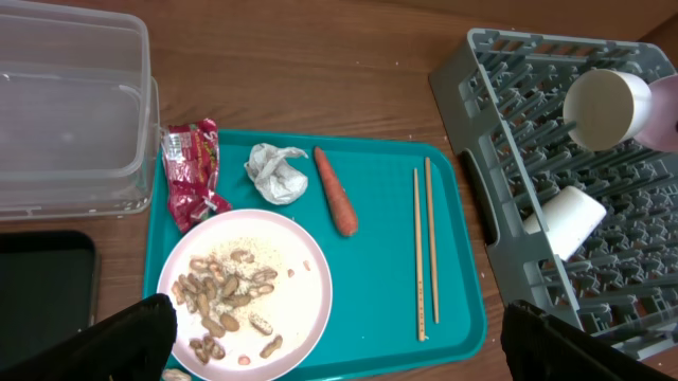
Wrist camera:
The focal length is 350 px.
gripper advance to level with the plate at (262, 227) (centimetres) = 28
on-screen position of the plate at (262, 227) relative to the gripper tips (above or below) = above
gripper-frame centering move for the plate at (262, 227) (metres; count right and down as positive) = (-0.09, 0.15)
